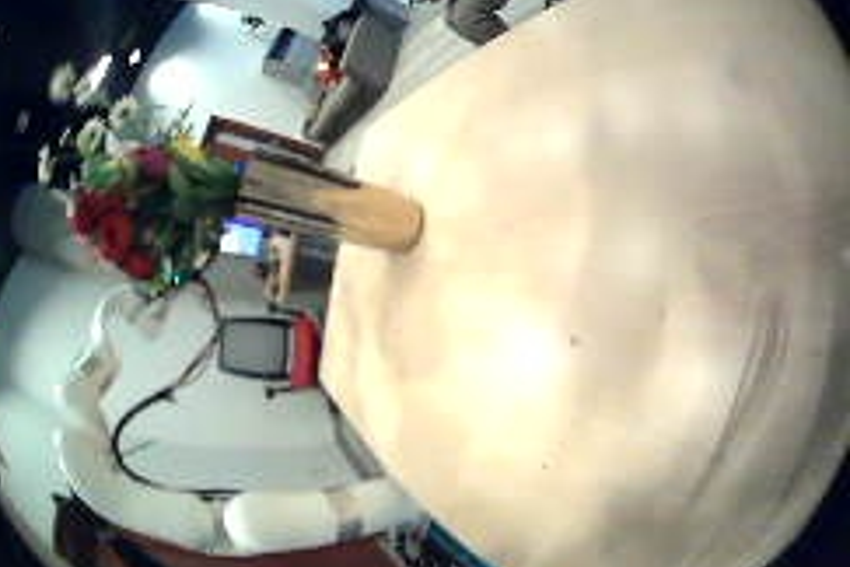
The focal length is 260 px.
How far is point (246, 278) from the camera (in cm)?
218.7
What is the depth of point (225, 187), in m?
0.280
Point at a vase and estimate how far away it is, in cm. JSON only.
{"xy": [288, 190], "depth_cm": 32.7}
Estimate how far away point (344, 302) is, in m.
0.644
